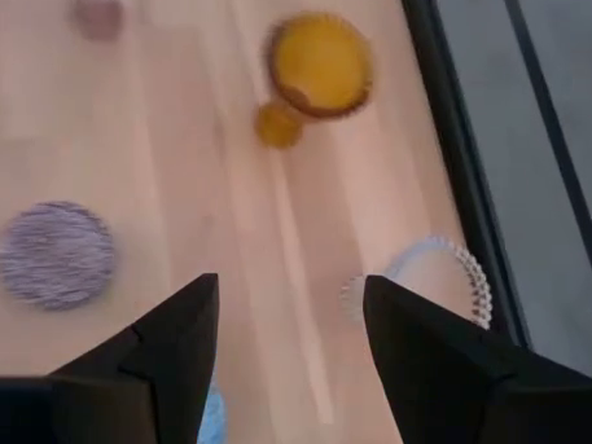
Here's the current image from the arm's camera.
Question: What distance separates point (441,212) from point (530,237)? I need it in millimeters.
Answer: 1329mm

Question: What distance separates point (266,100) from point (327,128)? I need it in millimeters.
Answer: 54mm

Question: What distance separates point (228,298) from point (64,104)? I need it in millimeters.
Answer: 177mm

